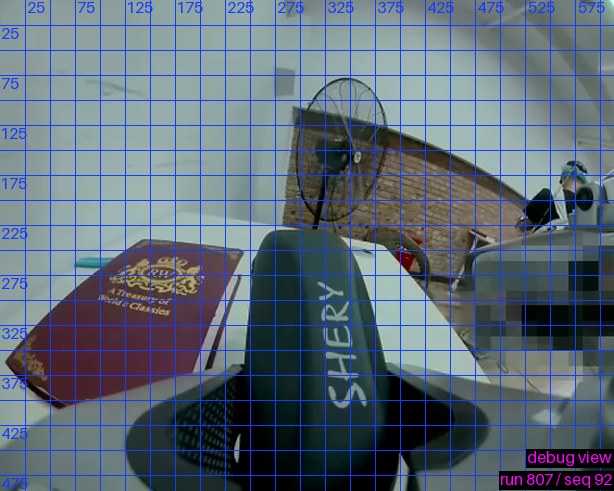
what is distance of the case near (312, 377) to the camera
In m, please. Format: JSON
{"value_m": 0.069}
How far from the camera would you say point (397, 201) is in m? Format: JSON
{"value_m": 1.793}
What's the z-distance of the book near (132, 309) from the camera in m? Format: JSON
{"value_m": 0.120}
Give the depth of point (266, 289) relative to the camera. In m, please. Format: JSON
{"value_m": 0.103}
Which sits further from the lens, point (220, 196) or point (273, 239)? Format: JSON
{"value": "point (220, 196)"}
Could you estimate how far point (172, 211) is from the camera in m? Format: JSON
{"value_m": 0.470}
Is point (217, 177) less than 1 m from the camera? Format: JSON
{"value": true}
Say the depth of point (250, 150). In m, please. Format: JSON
{"value_m": 1.091}
